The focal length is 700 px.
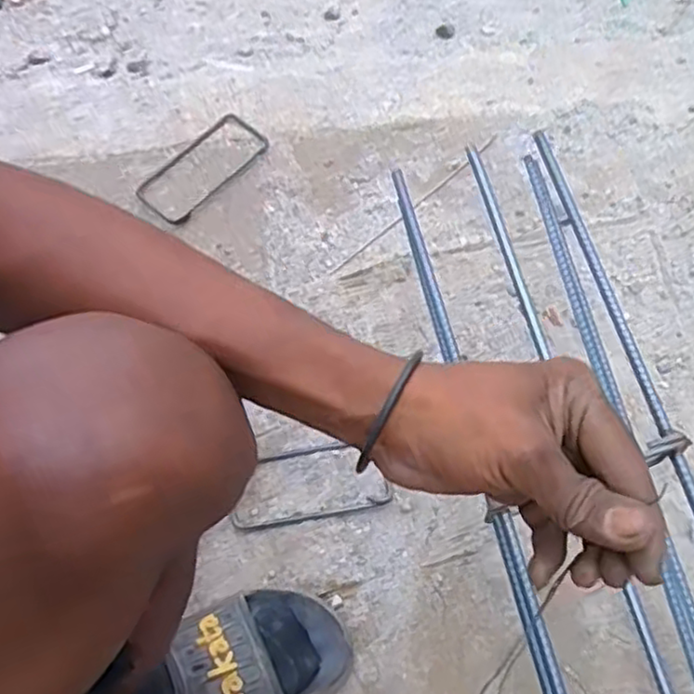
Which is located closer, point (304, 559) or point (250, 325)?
point (250, 325)

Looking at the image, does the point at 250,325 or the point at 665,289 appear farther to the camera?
the point at 665,289

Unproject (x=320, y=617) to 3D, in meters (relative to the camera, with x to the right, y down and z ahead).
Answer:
(-0.022, 0.226, 0.563)

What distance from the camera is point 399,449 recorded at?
0.923 ft

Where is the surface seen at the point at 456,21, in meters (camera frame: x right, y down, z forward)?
(0.146, -0.424, 0.955)

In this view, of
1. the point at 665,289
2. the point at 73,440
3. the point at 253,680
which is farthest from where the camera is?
the point at 665,289

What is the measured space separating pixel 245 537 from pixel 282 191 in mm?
385

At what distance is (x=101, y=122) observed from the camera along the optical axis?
0.86 metres

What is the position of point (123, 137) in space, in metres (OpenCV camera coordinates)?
(-0.253, -0.236, 0.845)

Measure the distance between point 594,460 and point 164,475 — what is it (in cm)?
16.2

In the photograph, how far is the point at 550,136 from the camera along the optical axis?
814 millimetres

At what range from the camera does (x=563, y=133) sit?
814 millimetres

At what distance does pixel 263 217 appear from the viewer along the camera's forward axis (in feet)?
2.59

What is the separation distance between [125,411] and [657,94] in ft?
2.68

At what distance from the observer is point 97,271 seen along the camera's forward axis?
29.3cm

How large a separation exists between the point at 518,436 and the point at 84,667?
0.19 metres

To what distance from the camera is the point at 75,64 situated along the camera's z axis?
3.016 feet

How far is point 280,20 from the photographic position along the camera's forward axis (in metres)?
0.96

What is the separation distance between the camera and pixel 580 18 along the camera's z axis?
3.165ft

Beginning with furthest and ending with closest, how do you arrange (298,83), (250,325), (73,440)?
(298,83) → (250,325) → (73,440)

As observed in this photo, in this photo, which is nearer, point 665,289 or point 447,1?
point 665,289

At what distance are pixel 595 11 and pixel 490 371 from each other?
0.89 m

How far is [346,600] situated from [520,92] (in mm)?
616
